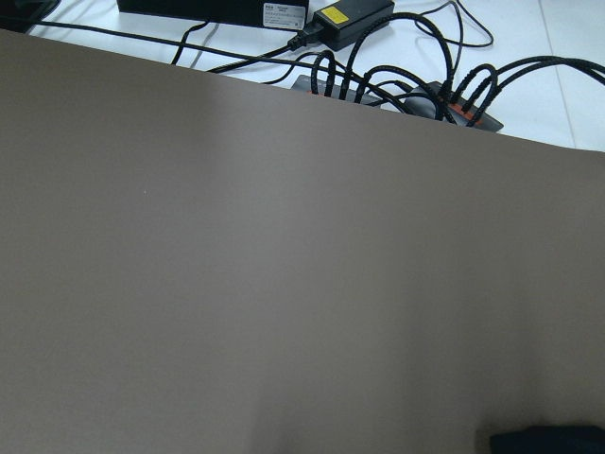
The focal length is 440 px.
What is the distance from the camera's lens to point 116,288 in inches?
10.82

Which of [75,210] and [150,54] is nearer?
[75,210]

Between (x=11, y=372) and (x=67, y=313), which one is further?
(x=67, y=313)

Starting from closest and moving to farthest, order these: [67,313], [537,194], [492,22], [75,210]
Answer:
[67,313], [75,210], [537,194], [492,22]

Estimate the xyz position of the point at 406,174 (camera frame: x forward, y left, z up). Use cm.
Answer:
(34.9, -8.2, 4.4)

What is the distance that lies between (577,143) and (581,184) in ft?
0.593

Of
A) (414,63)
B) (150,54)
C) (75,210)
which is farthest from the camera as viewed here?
(414,63)

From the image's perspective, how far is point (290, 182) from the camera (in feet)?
1.090

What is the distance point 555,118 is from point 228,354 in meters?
0.485

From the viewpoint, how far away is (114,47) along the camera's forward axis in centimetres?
48.7

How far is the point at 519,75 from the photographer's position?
42.9cm

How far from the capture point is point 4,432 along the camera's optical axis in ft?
0.748

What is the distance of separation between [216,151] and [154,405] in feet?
0.605

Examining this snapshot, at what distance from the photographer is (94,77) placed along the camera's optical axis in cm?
36.1

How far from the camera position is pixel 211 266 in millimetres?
290

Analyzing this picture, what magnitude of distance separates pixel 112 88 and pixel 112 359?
22.1cm

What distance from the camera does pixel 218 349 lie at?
0.263m

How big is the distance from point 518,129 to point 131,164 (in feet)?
1.393

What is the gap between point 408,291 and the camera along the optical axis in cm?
29.8

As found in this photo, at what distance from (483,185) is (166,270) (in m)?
0.250

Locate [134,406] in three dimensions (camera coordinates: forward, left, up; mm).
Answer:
(242, 93, -97)

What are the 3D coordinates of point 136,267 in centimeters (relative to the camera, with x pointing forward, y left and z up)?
(28.4, 10.7, -2.4)

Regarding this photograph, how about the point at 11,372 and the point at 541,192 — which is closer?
the point at 11,372
